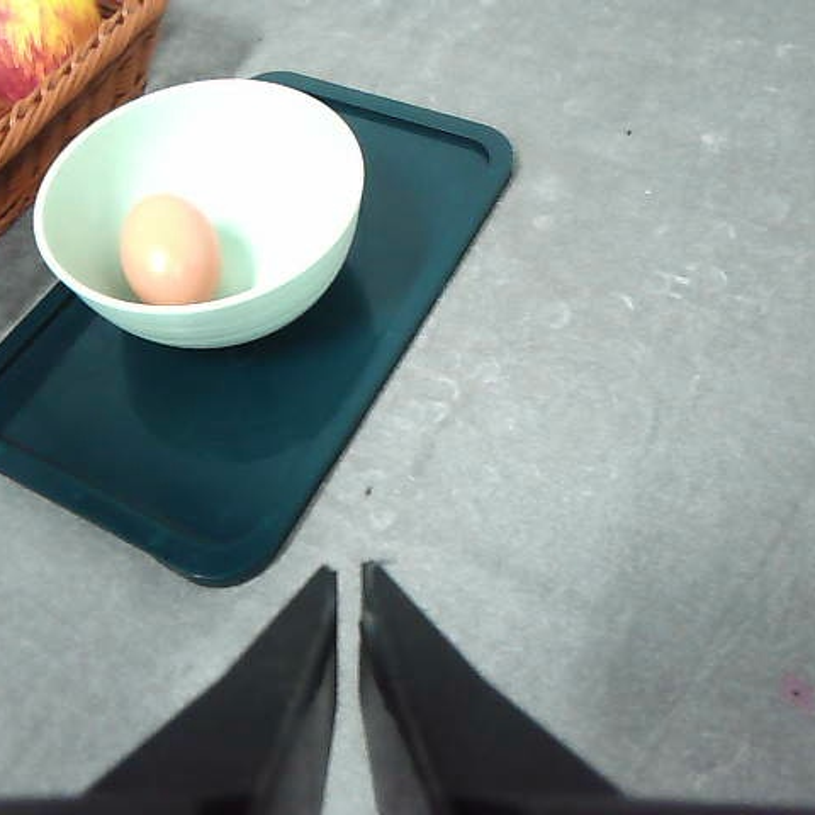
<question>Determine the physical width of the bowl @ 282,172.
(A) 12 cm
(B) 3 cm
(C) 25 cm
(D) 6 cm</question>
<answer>(A) 12 cm</answer>
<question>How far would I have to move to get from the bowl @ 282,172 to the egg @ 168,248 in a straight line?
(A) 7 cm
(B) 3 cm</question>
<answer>(A) 7 cm</answer>
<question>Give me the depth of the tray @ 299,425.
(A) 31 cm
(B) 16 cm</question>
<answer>(A) 31 cm</answer>
